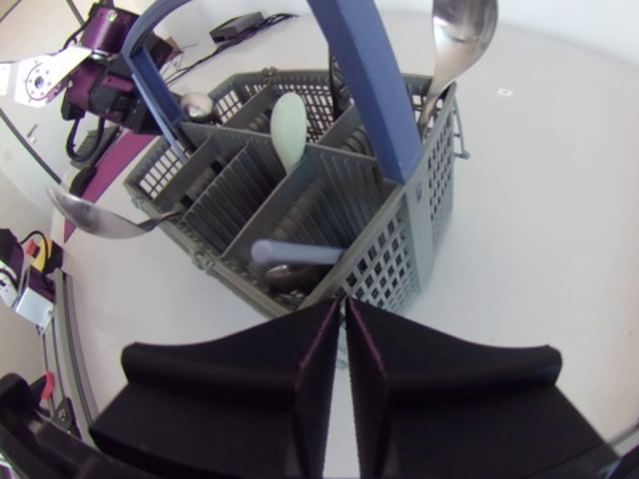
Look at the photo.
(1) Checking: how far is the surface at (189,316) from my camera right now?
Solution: About 27.0 centimeters.
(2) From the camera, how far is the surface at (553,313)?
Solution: About 15.8 centimeters.
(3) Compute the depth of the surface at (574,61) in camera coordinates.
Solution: About 27.7 centimeters.
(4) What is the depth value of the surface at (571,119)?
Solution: About 23.0 centimeters.
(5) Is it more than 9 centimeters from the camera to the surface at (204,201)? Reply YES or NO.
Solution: YES.
